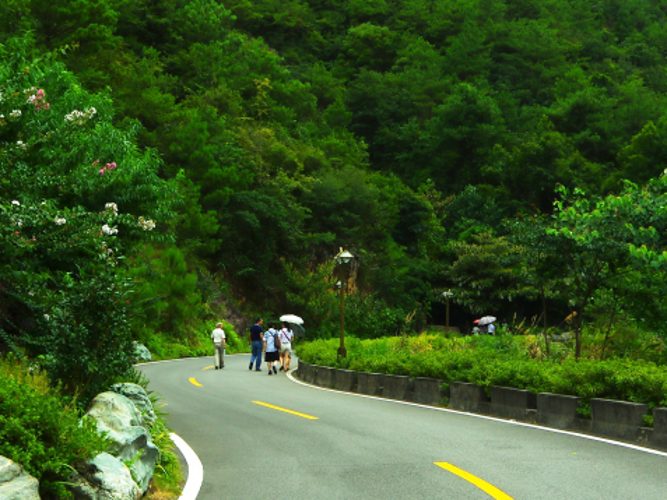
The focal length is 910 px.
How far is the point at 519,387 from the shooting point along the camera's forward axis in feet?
55.1

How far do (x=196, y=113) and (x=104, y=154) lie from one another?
1142 inches

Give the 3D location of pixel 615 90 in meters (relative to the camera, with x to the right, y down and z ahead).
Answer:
(24.32, -13.78, 78.01)

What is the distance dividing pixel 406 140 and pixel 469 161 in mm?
5753

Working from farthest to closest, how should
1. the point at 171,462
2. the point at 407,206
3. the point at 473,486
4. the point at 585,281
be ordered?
the point at 407,206
the point at 585,281
the point at 171,462
the point at 473,486

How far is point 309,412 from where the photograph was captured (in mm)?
17405

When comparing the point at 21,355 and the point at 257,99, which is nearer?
the point at 21,355

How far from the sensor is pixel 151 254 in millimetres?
43113

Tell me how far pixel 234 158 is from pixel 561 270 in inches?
1493

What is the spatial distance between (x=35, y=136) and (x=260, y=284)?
44.4m

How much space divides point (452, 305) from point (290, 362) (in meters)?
30.4

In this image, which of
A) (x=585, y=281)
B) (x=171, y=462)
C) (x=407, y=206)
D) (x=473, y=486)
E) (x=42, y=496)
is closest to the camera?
(x=42, y=496)

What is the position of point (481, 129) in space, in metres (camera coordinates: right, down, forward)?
(11.82, -9.65, 72.46)

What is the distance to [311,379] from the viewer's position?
2901cm

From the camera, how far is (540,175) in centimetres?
7110

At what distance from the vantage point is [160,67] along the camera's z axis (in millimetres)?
53725

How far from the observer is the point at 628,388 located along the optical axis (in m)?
13.8

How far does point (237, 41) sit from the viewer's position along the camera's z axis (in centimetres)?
6718

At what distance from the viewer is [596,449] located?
1198 centimetres

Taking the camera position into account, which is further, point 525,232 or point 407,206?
point 407,206

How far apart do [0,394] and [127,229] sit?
10957 millimetres

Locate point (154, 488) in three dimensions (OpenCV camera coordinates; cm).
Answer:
(-188, 251, 971)
